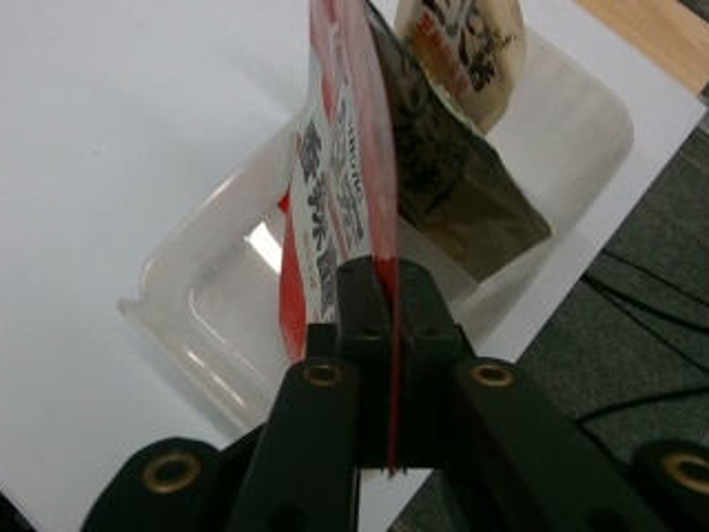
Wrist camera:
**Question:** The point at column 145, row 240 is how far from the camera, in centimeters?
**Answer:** The camera is 29.0 cm from the point at column 145, row 240.

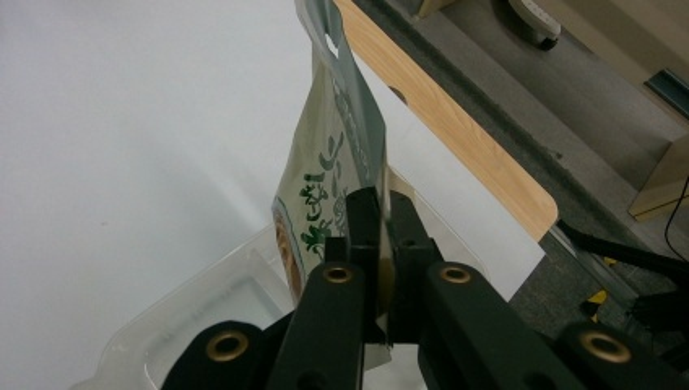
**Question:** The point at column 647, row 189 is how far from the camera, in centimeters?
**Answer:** The camera is 138.8 cm from the point at column 647, row 189.

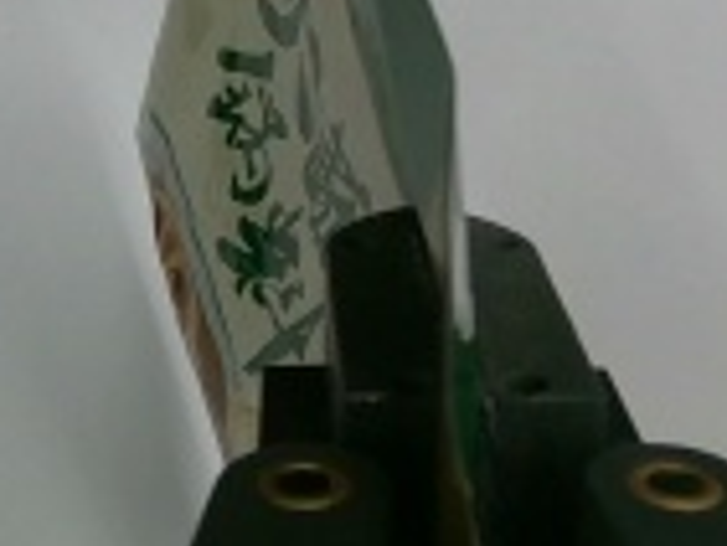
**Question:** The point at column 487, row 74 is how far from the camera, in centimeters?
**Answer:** The camera is 33.1 cm from the point at column 487, row 74.

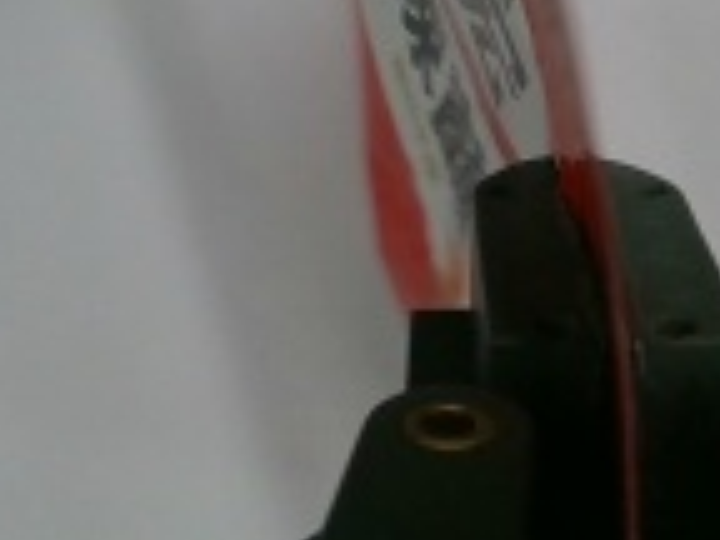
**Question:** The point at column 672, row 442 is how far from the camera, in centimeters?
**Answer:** The camera is 7.7 cm from the point at column 672, row 442.

